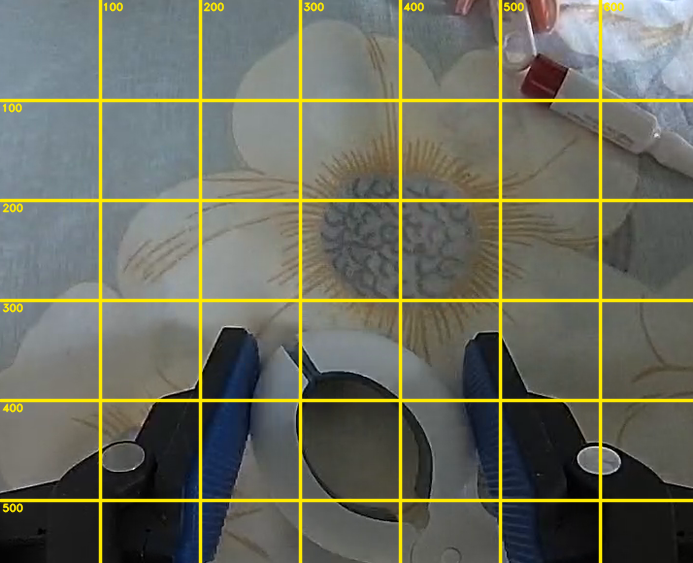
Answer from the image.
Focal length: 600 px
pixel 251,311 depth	0.147 m
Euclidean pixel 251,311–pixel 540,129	0.093 m
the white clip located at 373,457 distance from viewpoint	0.136 m
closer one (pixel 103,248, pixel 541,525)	Pixel 541,525
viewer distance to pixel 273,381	0.135 m
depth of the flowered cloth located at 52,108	0.167 m
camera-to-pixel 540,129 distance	0.158 m
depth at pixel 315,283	0.148 m
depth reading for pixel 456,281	0.147 m
